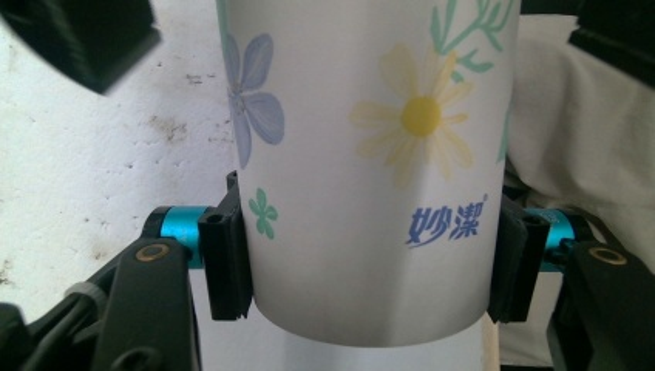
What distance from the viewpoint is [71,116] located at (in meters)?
0.181

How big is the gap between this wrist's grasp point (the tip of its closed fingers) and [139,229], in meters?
0.130

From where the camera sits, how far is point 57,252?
0.579ft

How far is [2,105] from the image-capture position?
180 mm

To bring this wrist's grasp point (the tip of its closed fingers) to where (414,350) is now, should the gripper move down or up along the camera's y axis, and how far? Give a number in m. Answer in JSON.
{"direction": "down", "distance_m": 0.083}

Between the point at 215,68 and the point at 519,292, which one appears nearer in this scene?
the point at 519,292

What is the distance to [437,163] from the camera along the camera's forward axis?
0.047 m

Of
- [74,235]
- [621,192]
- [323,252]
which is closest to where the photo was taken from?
[323,252]

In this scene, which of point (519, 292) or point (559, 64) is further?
point (559, 64)

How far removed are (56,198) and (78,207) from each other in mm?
12

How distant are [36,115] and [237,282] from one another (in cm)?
18.9

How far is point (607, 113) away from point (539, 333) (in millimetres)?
218

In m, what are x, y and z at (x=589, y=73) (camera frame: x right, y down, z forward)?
(0.245, -0.105, 0.312)

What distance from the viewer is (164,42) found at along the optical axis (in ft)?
0.612

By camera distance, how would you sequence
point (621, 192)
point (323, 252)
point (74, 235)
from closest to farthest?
point (323, 252), point (74, 235), point (621, 192)

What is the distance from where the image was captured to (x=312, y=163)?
0.156 ft

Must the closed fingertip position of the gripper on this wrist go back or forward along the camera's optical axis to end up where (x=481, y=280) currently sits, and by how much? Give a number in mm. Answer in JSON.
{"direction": "back", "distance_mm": 55}

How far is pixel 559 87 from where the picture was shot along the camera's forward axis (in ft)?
1.035

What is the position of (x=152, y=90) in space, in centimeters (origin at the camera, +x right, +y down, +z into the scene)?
(-9.7, -5.3, 18.5)

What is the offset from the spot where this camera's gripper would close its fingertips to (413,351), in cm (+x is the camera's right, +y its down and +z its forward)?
(3.7, 8.4, 7.0)

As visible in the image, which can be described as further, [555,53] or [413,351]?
[555,53]

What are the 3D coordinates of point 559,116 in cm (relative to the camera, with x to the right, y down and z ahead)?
(22.4, -6.6, 32.0)

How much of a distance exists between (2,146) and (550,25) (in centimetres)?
43.2

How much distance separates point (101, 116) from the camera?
0.182 m

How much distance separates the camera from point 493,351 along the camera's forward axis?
0.616 ft

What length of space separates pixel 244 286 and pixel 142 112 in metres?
0.155
